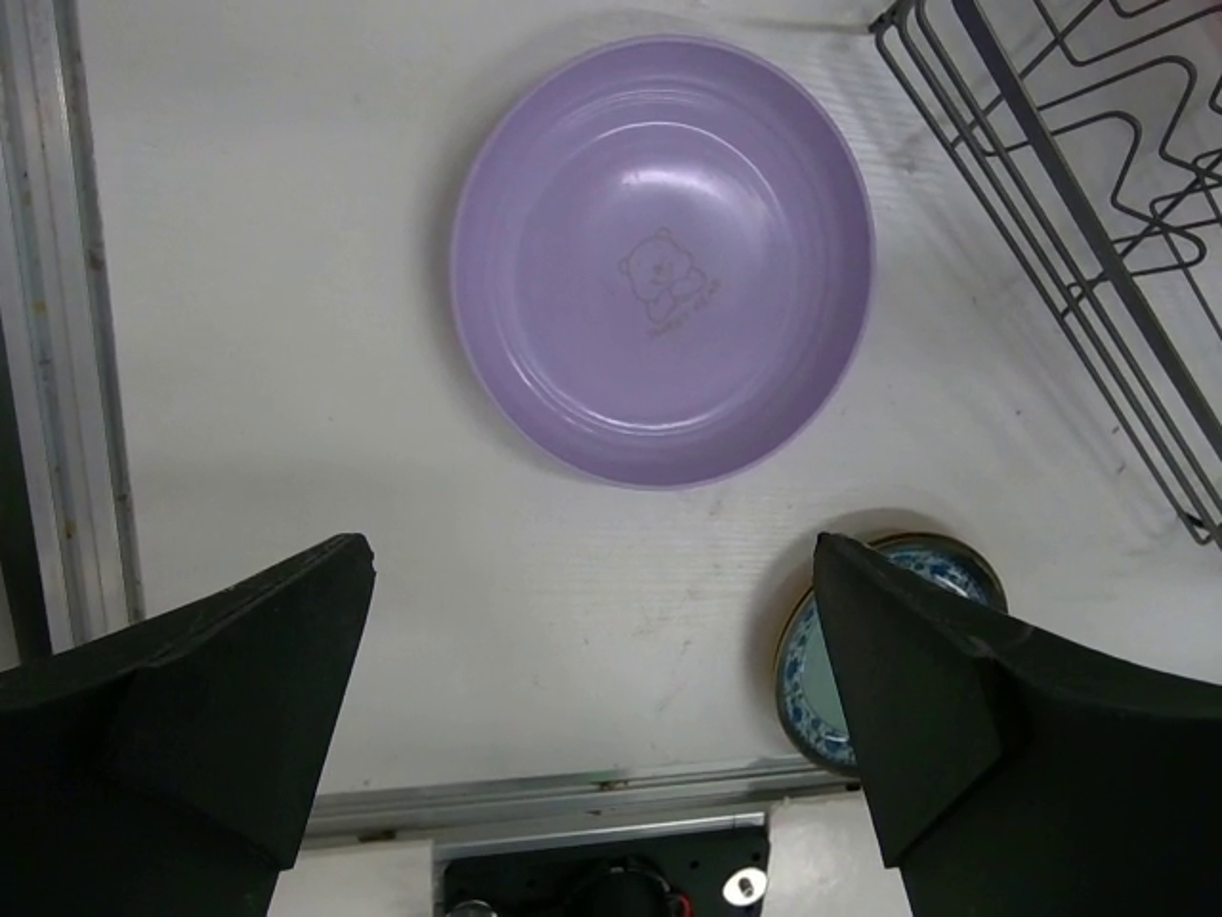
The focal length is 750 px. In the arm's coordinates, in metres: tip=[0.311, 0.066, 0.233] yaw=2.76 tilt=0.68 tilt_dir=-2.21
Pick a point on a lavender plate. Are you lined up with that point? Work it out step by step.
Lavender plate: pixel (663, 260)
Spot straight below the gripper: (516, 406)
Gap right in the picture ≈ 0.073 m
Gap up in the picture ≈ 0.064 m
Picture right, in the arm's axes = (cos(yaw), sin(yaw)) = (cos(2.76), sin(2.76)) = (-0.928, 0.372)
Picture up, in the arm's axes = (-sin(yaw), cos(yaw)) = (-0.372, -0.928)
Move = gap right · picture right + gap up · picture up = 0.073 · (-0.928, 0.372) + 0.064 · (-0.372, -0.928) = (-0.092, -0.032) m
Target = tip + move = (0.311, 0.066) + (-0.092, -0.032) = (0.219, 0.034) m
Distance to move = √((-0.092)² + (-0.032)²) = 0.097 m
Lined up (within 0.02 m)? 0.097 ≥ 0.02, so no
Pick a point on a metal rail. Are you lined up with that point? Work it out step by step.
Metal rail: pixel (39, 304)
Spot straight below the gripper: (516, 406)
Gap right in the picture ≈ -0.206 m
Gap up in the picture ≈ 0.049 m
Picture right, in the arm's axes = (cos(yaw), sin(yaw)) = (cos(2.76), sin(2.76)) = (-0.928, 0.372)
Picture up, in the arm's axes = (-sin(yaw), cos(yaw)) = (-0.372, -0.928)
Move = gap right · picture right + gap up · picture up = -0.206 · (-0.928, 0.372) + 0.049 · (-0.372, -0.928) = (0.173, -0.122) m
Target = tip + move = (0.311, 0.066) + (0.173, -0.122) = (0.484, -0.056) m
Distance to move = √(0.173² + (-0.122)²) = 0.212 m
Lined up (within 0.02 m)? 0.212 ≥ 0.02, so no
